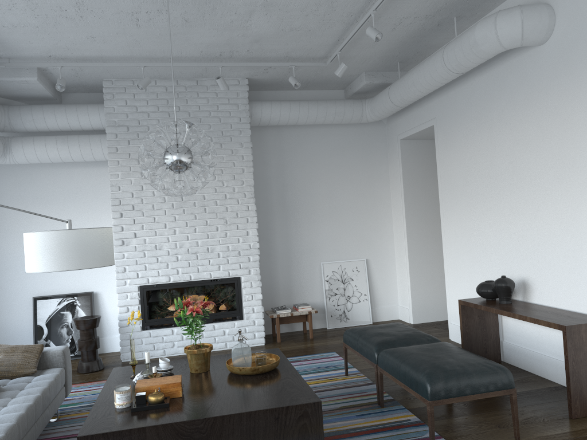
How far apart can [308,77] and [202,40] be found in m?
1.81

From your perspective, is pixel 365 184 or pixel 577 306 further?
pixel 365 184

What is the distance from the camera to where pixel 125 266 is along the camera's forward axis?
5790mm

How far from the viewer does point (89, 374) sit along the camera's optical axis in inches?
209

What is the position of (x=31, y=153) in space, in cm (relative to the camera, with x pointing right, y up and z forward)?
(-294, 75, 572)

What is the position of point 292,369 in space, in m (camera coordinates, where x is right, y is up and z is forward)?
(-0.01, -1.05, 3.55)

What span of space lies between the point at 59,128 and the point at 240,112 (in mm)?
2082

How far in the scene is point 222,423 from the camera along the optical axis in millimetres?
2767

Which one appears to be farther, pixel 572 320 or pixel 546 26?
pixel 546 26

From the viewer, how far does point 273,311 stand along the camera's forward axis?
6457mm

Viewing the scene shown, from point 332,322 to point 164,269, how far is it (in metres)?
2.34

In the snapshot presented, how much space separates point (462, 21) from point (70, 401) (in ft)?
16.3

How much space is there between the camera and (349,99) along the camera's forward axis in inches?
259

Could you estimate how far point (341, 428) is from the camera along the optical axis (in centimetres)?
345

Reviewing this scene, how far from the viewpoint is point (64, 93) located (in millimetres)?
6234

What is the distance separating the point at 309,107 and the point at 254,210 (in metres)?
1.48

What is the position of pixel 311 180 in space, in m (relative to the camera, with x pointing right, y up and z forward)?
(0.24, 0.53, 6.87)

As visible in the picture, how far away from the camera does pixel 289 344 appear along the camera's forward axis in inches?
237

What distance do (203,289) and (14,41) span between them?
3.15 metres

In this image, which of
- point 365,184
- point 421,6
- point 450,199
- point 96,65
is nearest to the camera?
point 421,6

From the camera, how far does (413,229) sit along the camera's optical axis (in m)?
6.73

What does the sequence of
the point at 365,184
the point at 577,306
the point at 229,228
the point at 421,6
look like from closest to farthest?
the point at 577,306
the point at 421,6
the point at 229,228
the point at 365,184

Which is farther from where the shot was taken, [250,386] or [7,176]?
[7,176]
